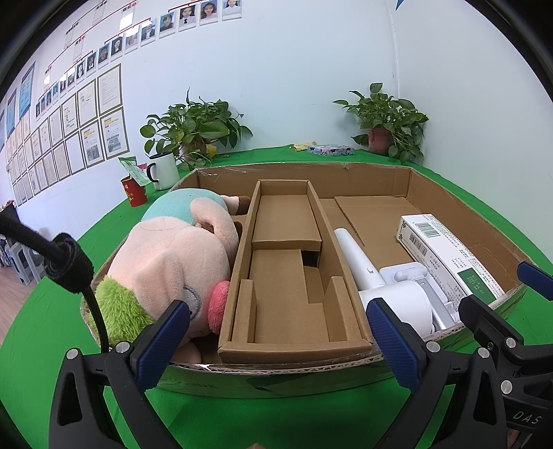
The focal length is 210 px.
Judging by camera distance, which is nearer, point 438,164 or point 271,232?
point 271,232

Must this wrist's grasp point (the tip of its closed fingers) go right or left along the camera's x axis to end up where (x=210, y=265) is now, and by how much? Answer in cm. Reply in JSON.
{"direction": "left", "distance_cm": 4.1}

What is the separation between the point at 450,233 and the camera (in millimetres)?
206

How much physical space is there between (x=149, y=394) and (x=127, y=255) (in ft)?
0.382

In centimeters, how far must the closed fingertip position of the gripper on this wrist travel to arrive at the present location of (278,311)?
2.3

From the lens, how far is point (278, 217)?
0.818 ft

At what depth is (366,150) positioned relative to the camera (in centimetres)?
101.0

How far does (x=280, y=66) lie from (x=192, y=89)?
0.478 m

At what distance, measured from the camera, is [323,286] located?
0.197 meters

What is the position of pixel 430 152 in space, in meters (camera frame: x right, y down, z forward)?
(0.691, -0.396, 0.710)

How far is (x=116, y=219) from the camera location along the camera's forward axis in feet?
1.400

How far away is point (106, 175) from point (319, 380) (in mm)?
1651

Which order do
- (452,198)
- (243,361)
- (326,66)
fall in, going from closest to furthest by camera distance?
1. (243,361)
2. (452,198)
3. (326,66)

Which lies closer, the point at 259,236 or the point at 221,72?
the point at 259,236

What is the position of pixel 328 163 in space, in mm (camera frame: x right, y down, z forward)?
(96, -141, 368)

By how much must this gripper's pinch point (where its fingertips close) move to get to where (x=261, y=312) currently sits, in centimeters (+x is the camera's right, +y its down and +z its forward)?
(-1.1, 1.7, 1.6)

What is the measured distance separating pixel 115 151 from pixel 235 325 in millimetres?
1504

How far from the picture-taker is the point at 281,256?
0.201m

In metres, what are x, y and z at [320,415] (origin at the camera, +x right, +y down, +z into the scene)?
(0.030, 0.121, 0.107)

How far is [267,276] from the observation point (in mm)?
178

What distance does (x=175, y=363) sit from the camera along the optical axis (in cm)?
8.1

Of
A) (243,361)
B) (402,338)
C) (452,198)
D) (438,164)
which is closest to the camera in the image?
(402,338)

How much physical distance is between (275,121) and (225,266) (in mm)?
1056

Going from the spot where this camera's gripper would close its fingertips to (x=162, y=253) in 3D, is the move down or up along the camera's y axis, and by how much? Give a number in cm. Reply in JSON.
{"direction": "up", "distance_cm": 2.7}

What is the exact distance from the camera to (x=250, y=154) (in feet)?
3.059

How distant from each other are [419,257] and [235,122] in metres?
0.972

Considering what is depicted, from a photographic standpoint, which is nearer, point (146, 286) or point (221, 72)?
point (146, 286)
